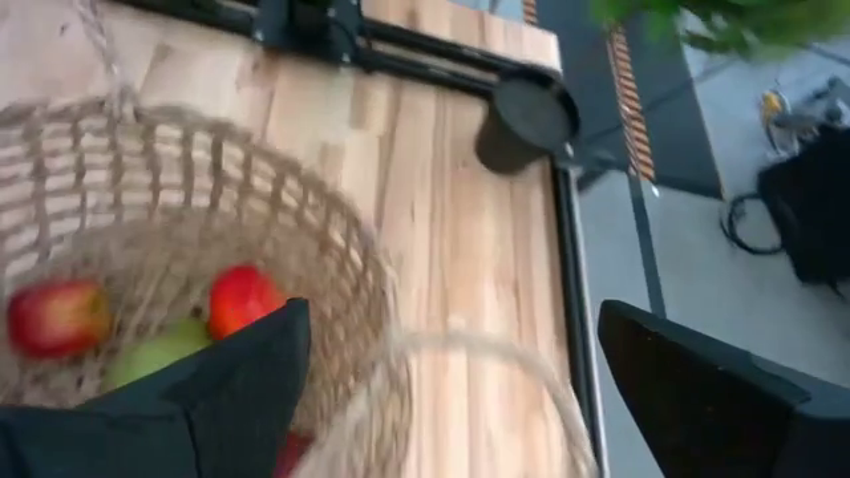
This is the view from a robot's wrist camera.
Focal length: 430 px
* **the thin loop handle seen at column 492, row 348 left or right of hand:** right
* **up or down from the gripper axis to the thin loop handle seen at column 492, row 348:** down
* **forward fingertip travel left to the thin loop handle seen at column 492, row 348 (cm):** 32.7
